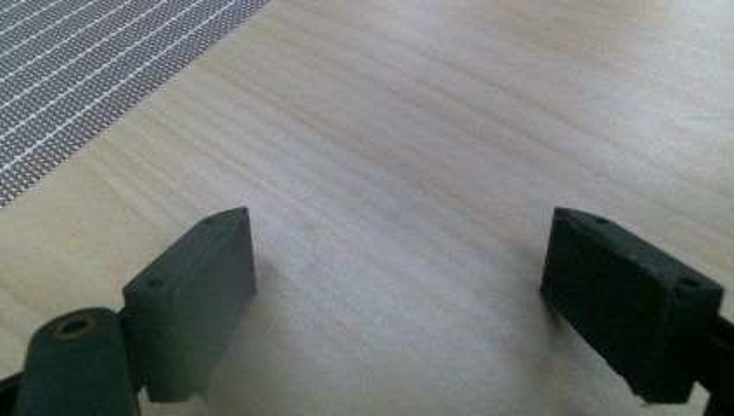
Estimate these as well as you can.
**Could you figure out which of the mat at [96, 59] and point [485, 205] is farther away?**
mat at [96, 59]

**depth of point [669, 189]
(Unit: mm) Number only.**
117

**Need the farther of point [128, 75] and point [663, 188] from the camera.**
point [128, 75]

**For this image, is point [196, 207] less than 200 mm away from the camera? Write 1 for yes and 0 for no.**
1

**From the camera, how far is point [598, 300] (mm)? Number only.**
73

**Camera-to-point [703, 158] range (mm)? Number only.**
122

